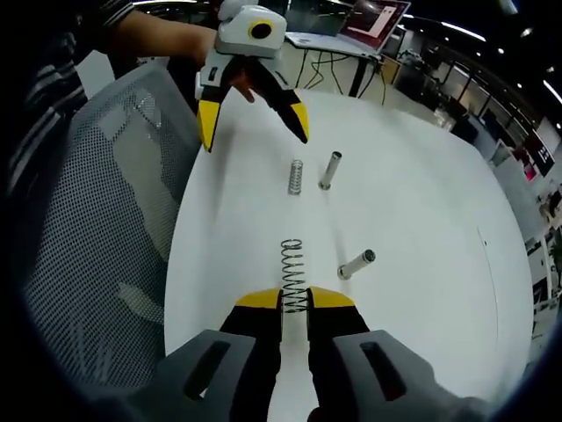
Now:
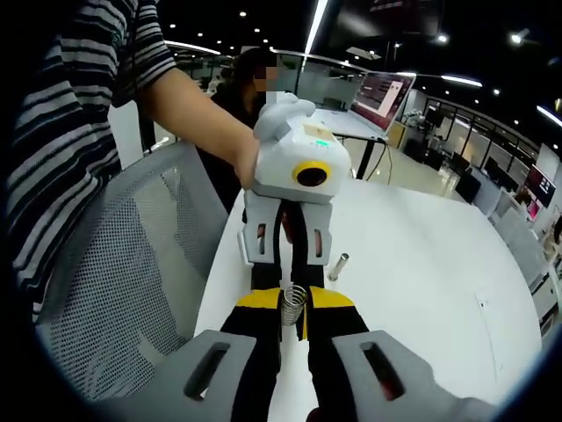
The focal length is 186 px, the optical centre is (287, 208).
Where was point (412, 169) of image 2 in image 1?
[406, 104]
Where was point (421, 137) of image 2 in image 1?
[417, 77]
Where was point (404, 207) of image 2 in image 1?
[400, 127]
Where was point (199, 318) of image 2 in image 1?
[174, 243]
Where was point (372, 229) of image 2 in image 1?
[366, 140]
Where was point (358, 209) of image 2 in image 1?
[350, 121]
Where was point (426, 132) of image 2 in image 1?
[422, 72]
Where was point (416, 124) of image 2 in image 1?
[412, 64]
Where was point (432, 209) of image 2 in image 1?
[429, 135]
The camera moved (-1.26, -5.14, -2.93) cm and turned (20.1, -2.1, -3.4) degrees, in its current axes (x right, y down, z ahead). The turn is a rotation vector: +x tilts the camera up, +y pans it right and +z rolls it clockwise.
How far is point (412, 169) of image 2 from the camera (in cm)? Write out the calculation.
Match in image 1: (406, 104)
Lens distortion: too large to triangulate
Depth ≈ 352.1 cm
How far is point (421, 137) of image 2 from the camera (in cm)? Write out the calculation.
Match in image 1: (417, 77)
Lens distortion: too large to triangulate
Depth ≈ 386.0 cm
